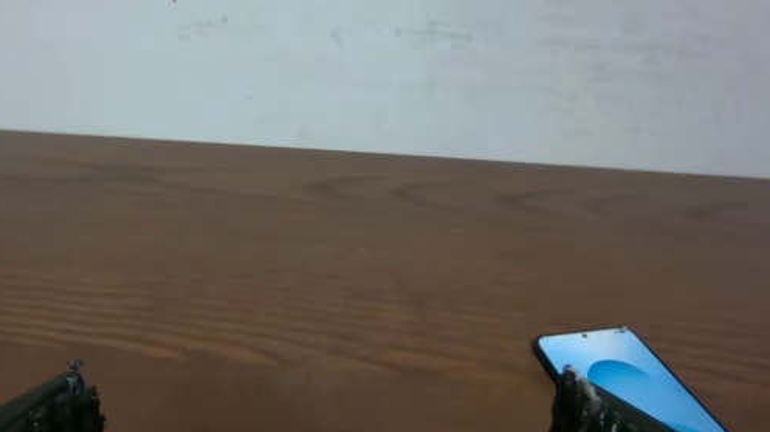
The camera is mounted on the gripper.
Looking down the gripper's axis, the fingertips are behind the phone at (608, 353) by 0.186 m.
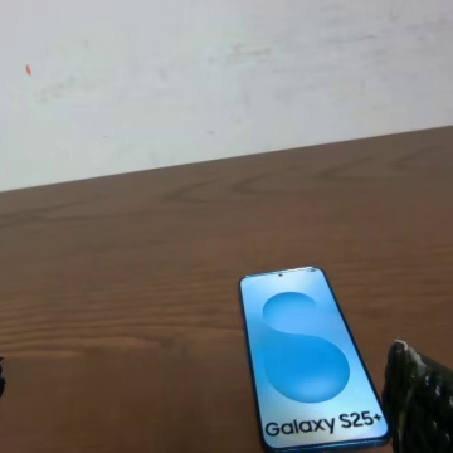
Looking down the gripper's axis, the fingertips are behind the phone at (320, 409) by 0.102 m.
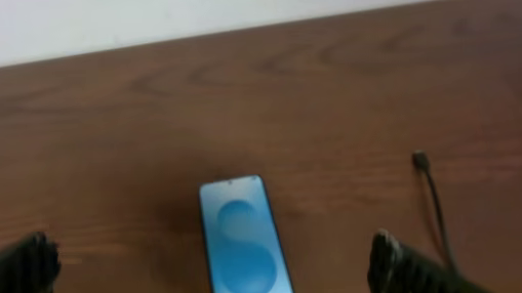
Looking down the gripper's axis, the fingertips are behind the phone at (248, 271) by 0.159 m.
